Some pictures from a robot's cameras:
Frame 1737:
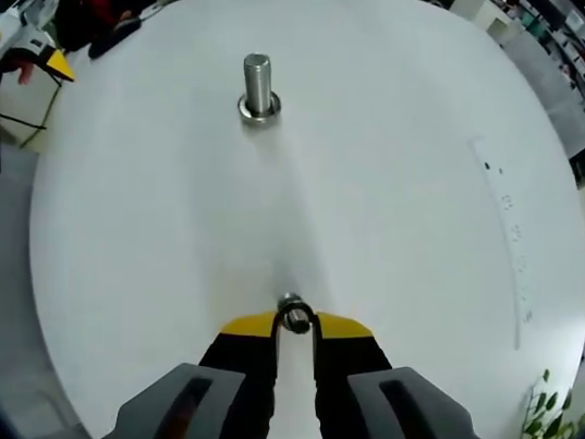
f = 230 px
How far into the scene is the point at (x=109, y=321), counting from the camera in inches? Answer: 5.5 in
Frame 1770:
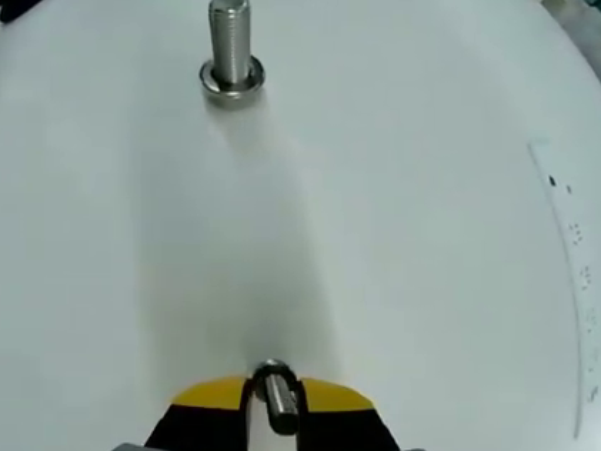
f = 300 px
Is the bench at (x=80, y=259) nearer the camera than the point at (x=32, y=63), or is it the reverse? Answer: the bench at (x=80, y=259)
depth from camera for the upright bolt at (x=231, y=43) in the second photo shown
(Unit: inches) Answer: 4.8 in
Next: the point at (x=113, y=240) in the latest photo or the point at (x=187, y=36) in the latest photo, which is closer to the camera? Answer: the point at (x=113, y=240) in the latest photo
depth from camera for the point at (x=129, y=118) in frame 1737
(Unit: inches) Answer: 7.2 in
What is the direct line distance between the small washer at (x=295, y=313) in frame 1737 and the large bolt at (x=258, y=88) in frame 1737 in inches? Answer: 6.0 in
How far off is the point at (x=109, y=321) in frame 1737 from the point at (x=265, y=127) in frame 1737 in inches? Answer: 8.8 in
